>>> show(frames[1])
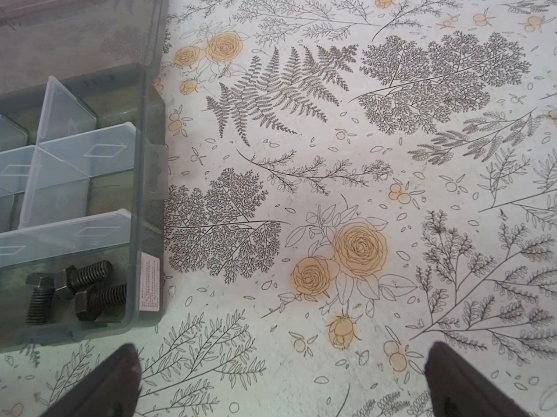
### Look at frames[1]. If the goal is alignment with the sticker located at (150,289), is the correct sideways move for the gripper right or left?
left

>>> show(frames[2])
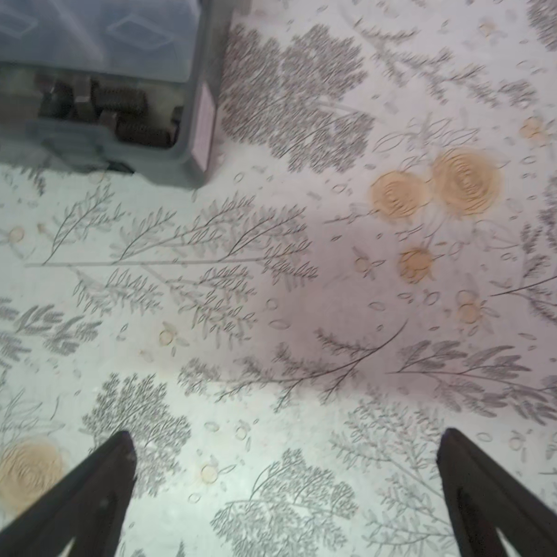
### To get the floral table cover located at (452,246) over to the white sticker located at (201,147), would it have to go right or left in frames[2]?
left

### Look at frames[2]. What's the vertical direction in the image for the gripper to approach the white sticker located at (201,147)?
up

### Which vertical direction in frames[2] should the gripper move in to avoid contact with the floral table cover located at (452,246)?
down

